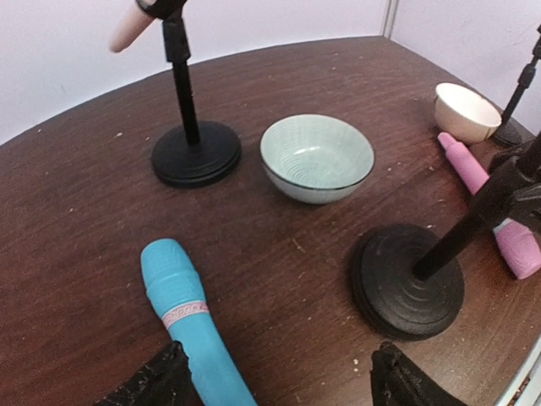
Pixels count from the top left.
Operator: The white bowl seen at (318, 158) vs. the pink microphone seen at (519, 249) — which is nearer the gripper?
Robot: The white bowl
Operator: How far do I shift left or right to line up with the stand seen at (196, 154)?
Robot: 9.7 cm left
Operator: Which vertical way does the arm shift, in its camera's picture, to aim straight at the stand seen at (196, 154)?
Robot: Up
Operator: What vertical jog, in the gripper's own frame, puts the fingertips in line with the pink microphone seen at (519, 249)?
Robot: 4.3 cm down
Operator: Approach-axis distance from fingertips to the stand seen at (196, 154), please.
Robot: 24.9 cm
